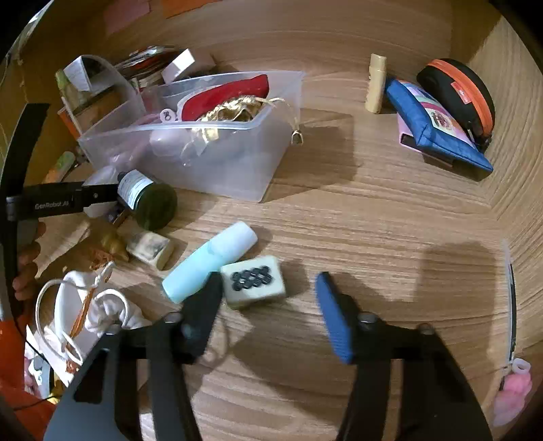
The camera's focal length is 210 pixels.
[request] Which is further off, the spot at pixel (358, 195) or the spot at pixel (328, 313)? Use a full sentence.
[reply] Between the spot at pixel (358, 195) and the spot at pixel (328, 313), the one lying at greater depth is the spot at pixel (358, 195).
[request] How much extra distance from the camera does the spot at pixel (282, 142) have compared with the spot at pixel (241, 362)? Use a full sentence.
[reply] The spot at pixel (282, 142) is farther from the camera than the spot at pixel (241, 362) by 3.4 in.
[request] Now find how far the spot at pixel (325, 290) is from the spot at pixel (241, 362). Use a full sentence.
[reply] The actual distance between the spot at pixel (241, 362) and the spot at pixel (325, 290) is close to 2.5 in.
[request] Checking: how far is the spot at pixel (358, 195) from the spot at pixel (171, 273)? Use a full sentence.
[reply] Measured in 3D, the distance from the spot at pixel (358, 195) to the spot at pixel (171, 273) is 6.3 in.
[request] What depth would a depth sensor at the camera report for the spot at pixel (344, 241)? Use a full sentence.
[reply] Looking through the camera, the spot at pixel (344, 241) is about 5.6 in away.
[request] which is deeper the spot at pixel (325, 290) or the spot at pixel (171, 273)
Use a full sentence.
[reply] Between the spot at pixel (325, 290) and the spot at pixel (171, 273), the object deeper in the scene is the spot at pixel (171, 273).
[request] What's the as-the-crow-flies distance from the spot at pixel (282, 142) to the spot at pixel (328, 313)? Use a full sentence.
[reply] The spot at pixel (282, 142) and the spot at pixel (328, 313) are 6.0 in apart.
